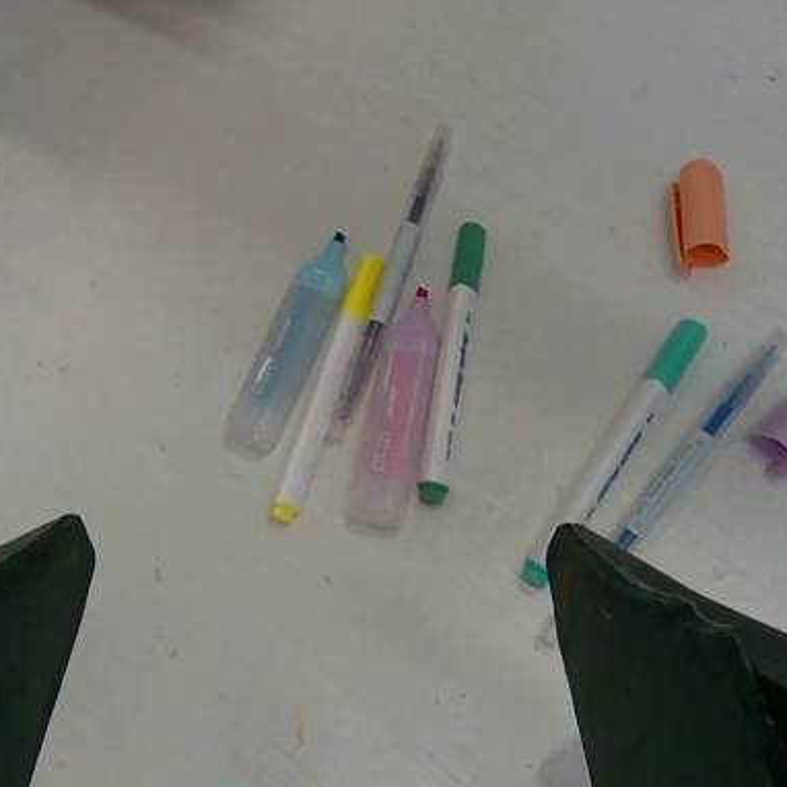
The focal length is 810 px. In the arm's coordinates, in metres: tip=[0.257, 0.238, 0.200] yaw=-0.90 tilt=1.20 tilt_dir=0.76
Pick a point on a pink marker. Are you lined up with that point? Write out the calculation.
Pink marker: pixel (384, 481)
Going straight down, the gripper lands at: (431, 630)
Offset right in the image ~ -0.017 m
Offset up in the image ~ 0.059 m
Image right, in the arm's axes = (cos(yaw), sin(yaw)) = (cos(-0.90), sin(-0.90)) = (0.622, -0.783)
Image up, in the arm's axes = (-sin(yaw), cos(yaw)) = (0.783, 0.622)
Move = offset right * image right + offset up * image up = -0.017 * (0.622, -0.783) + 0.059 * (0.783, 0.622) = (0.036, 0.050) m
New position = tip + move = (0.257, 0.238) + (0.036, 0.050) = (0.293, 0.288) m
Length of the move = sqrt(0.036**2 + 0.050**2) = 0.062 m
Lined up (within 0.02 m)? 0.062 >= 0.02, so no
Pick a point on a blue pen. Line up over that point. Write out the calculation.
Blue pen: pixel (649, 507)
Going straight down, the gripper lands at: (431, 630)
Offset right in the image ~ 0.085 m
Offset up in the image ~ 0.045 m
Image right, in the arm's axes = (cos(yaw), sin(yaw)) = (cos(-0.90), sin(-0.90)) = (0.622, -0.783)
Image up, in the arm's axes = (-sin(yaw), cos(yaw)) = (0.783, 0.622)
Move = offset right * image right + offset up * image up = 0.085 * (0.622, -0.783) + 0.045 * (0.783, 0.622) = (0.088, -0.039) m
New position = tip + move = (0.257, 0.238) + (0.088, -0.039) = (0.345, 0.199) m
Length of the move = sqrt(0.088**2 + (-0.039)**2) = 0.096 m
Lined up before the move (within 0.02 m)? 0.096 >= 0.02, so no
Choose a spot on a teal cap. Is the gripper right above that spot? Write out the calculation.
Teal cap: pixel (687, 338)
Going straight down, the gripper lands at: (431, 630)
Offset right in the image ~ 0.106 m
Offset up in the image ~ 0.113 m
Image right, in the arm's axes = (cos(yaw), sin(yaw)) = (cos(-0.90), sin(-0.90)) = (0.622, -0.783)
Image up, in the arm's axes = (-sin(yaw), cos(yaw)) = (0.783, 0.622)
Move = offset right * image right + offset up * image up = 0.106 * (0.622, -0.783) + 0.113 * (0.783, 0.622) = (0.154, -0.013) m
New position = tip + move = (0.257, 0.238) + (0.154, -0.013) = (0.411, 0.225) m
Length of the move = sqrt(0.154**2 + (-0.013)**2) = 0.155 m
Lined up (within 0.02 m)? 0.155 >= 0.02, so no
